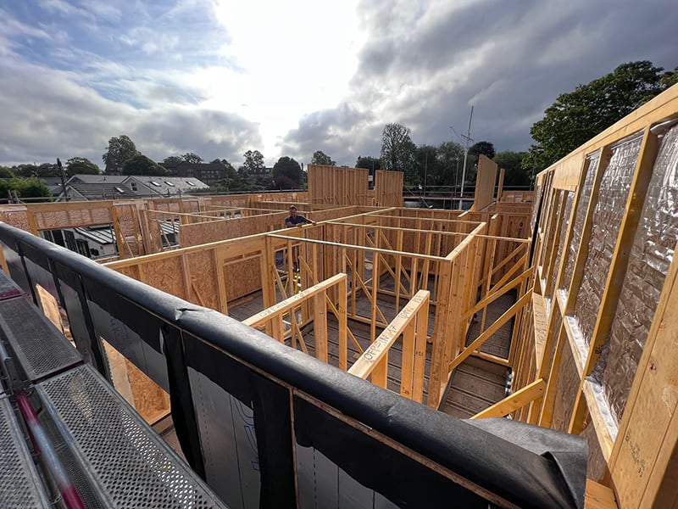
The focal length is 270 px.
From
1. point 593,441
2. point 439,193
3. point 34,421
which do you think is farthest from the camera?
point 439,193

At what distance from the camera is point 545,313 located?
278cm

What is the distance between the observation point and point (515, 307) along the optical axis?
158 inches

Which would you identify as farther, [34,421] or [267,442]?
[34,421]

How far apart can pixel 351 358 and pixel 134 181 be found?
141ft

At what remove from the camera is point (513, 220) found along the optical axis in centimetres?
963

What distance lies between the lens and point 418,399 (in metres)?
3.22

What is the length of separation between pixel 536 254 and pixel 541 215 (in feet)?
3.68

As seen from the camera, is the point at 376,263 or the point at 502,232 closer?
the point at 376,263

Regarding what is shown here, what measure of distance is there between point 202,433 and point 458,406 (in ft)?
14.6

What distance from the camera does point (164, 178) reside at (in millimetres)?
42062

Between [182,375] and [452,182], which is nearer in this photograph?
[182,375]

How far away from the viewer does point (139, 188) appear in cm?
3616

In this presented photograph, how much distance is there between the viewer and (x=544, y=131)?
2002 centimetres

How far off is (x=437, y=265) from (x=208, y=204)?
1323 cm

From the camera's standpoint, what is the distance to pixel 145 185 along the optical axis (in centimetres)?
3581

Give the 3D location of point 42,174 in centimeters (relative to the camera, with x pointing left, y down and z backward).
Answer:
(6003, -1623, -5475)

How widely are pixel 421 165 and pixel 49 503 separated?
50.5 meters

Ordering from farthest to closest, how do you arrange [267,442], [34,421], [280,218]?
[280,218] → [34,421] → [267,442]

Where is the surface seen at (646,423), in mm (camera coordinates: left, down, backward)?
(-841, 463, -740)

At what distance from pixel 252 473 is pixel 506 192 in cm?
2751

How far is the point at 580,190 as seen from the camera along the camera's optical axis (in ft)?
6.81

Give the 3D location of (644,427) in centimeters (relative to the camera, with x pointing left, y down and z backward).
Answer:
(-84, 47, -74)
